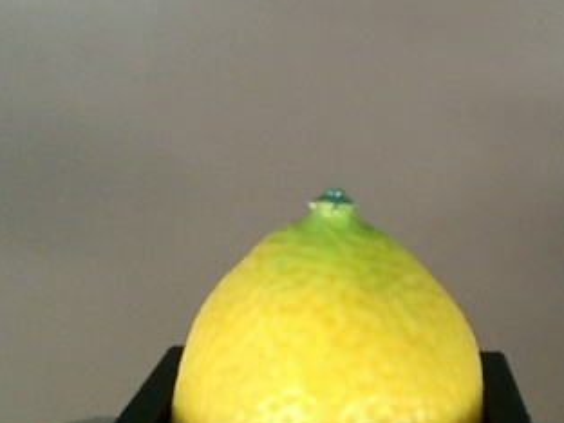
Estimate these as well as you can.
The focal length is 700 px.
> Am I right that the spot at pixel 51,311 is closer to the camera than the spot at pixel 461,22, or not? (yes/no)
No.
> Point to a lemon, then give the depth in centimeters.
324,402, 11.3 centimetres
